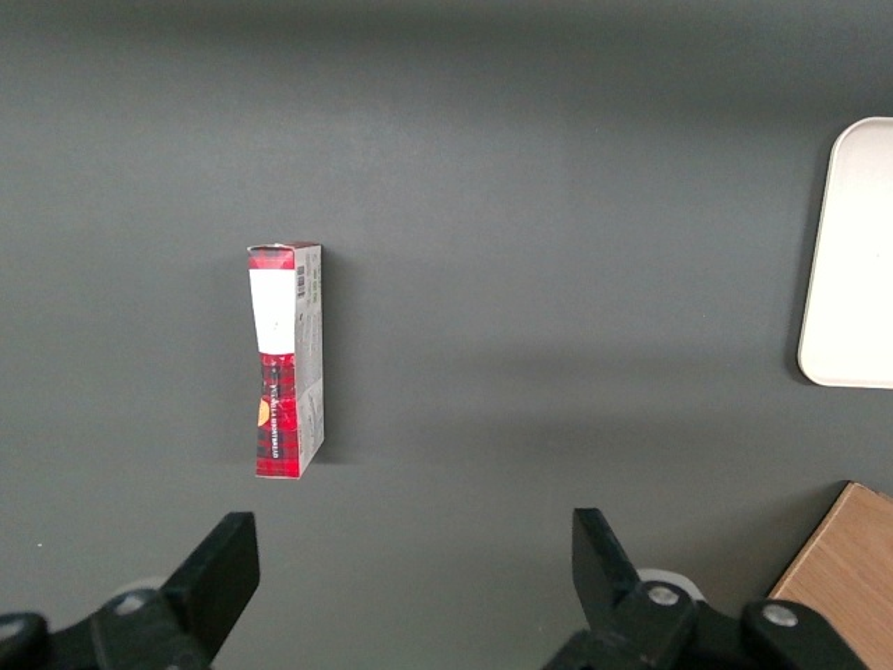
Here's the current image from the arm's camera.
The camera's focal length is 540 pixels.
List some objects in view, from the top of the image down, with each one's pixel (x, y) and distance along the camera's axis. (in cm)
- red and white box: [285, 279], 43.3 cm
- white tray: [847, 334], 54.5 cm
- brown wooden block: [844, 571], 54.4 cm

